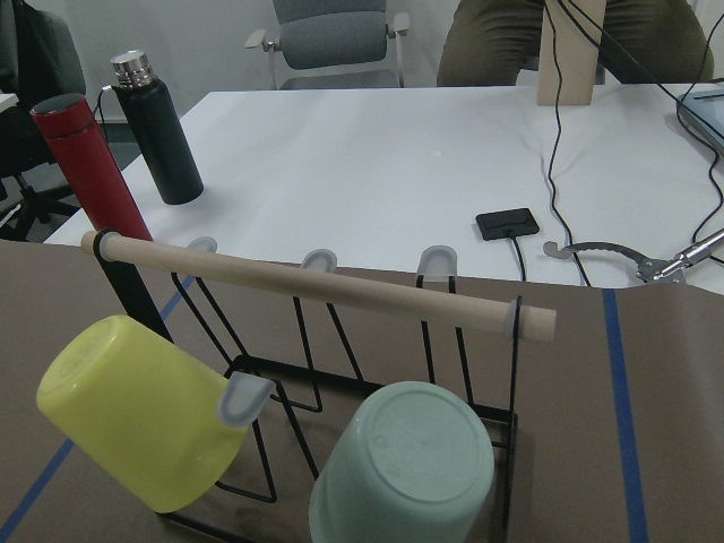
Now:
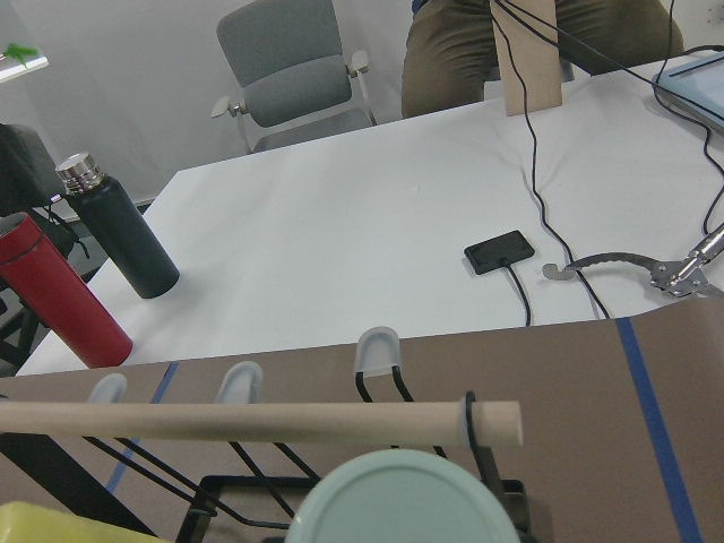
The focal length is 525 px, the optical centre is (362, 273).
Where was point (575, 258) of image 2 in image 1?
[574, 241]
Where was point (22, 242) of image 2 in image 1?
[76, 121]
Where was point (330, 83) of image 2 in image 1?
[368, 38]
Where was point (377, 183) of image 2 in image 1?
[404, 142]
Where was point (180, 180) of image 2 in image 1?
[212, 101]
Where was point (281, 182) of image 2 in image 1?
[311, 122]
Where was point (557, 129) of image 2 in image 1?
[580, 126]
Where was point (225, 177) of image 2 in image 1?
[257, 106]
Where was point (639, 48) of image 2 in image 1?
[673, 67]
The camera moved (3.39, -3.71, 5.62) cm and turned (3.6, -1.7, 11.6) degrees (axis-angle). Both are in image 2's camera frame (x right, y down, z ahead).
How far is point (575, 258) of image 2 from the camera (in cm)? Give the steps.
Match in image 1: (574, 241)
Lens distortion: small
Corrected for the turn = (574, 241) rotated by (-3.6, 1.7, -11.6) degrees = (584, 230)
Disparity in y = 230 - 258 = -28 px
Pixels from centre = 230 - 273 = -43 px
Depth = (focal length * move down - pixels from centre * move ahead) / disparity = (525 * (-3.71) - (-43) * 5.62) / (-28) = (-1947.75 - (-241.66)) / (-28) = -1706.09 / (-28) = 60.9 cm
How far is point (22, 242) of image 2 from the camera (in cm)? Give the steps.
Match in image 1: (76, 121)
Lens distortion: small
Corrected for the turn = (76, 121) rotated by (-3.6, 1.7, -11.6) degrees = (79, 215)
Disparity in x = 79 - 22 = 57 px
Pixels from centre = 79 - 362 = -283 px
Depth = (focal length * move right - pixels from centre * move ahead) / disparity = (525 * 3.39 - (-283) * 5.62) / 57 = (1779.75 - (-1590.46)) / 57 = 3370.21 / 57 = 59.1 cm
